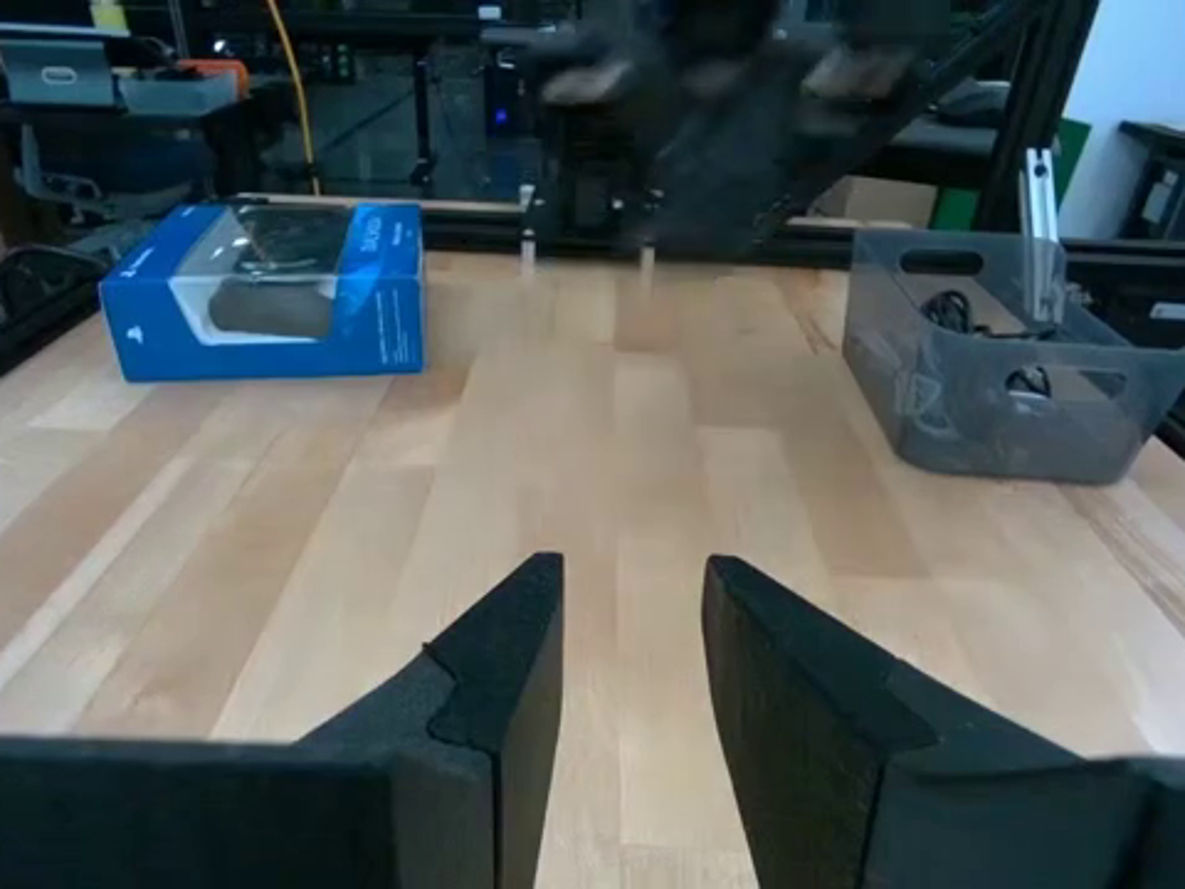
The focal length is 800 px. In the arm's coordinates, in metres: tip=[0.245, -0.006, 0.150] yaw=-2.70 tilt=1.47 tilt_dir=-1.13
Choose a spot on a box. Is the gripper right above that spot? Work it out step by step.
Box: at (267, 292)
Going straight down, the gripper lands: below the image
Offset right in the image ≈ -0.190 m
Offset up in the image ≈ 0.391 m
Image right, in the arm's axes = (cos(yaw), sin(yaw)) = (cos(-2.70), sin(-2.70)) = (-0.904, -0.427)
Image up, in the arm's axes = (-sin(yaw), cos(yaw)) = (0.427, -0.904)
Move = offset right · image right + offset up · image up = -0.190 · (-0.904, -0.427) + 0.391 · (0.427, -0.904) = (0.339, -0.272) m
Goal = tip + move = (0.245, -0.006) + (0.339, -0.272) = (0.584, -0.278) m
Distance to move = √(0.339² + (-0.272)²) = 0.435 m
Lined up (within 0.02 m)? 0.435 ≥ 0.02, so no
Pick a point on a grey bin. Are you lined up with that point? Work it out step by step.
Grey bin: at (954, 383)
Going straight down, the gripper lands: below the image
Offset right in the image ≈ 0.191 m
Offset up in the image ≈ 0.291 m
Image right, in the arm's axes = (cos(yaw), sin(yaw)) = (cos(-2.70), sin(-2.70)) = (-0.904, -0.427)
Image up, in the arm's axes = (-sin(yaw), cos(yaw)) = (0.427, -0.904)
Move = offset right · image right + offset up · image up = 0.191 · (-0.904, -0.427) + 0.291 · (0.427, -0.904) = (-0.048, -0.345) m
Goal = tip + move = (0.245, -0.006) + (-0.048, -0.345) = (0.197, -0.351) m
Distance to move = √((-0.048)² + (-0.345)²) = 0.348 m
Lined up (within 0.02 m)? 0.348 ≥ 0.02, so no
